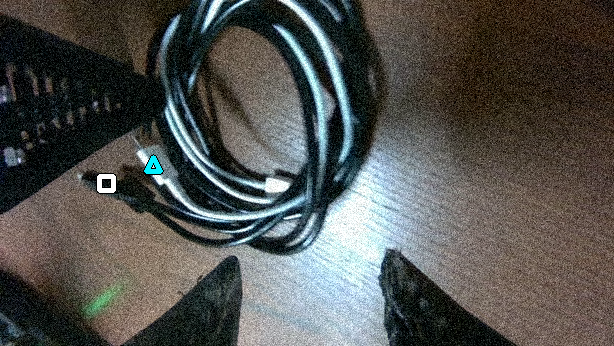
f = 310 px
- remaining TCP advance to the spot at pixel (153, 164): 8 cm
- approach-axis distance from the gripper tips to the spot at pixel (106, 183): 10 cm
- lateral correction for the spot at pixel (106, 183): left
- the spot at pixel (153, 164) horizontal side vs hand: left
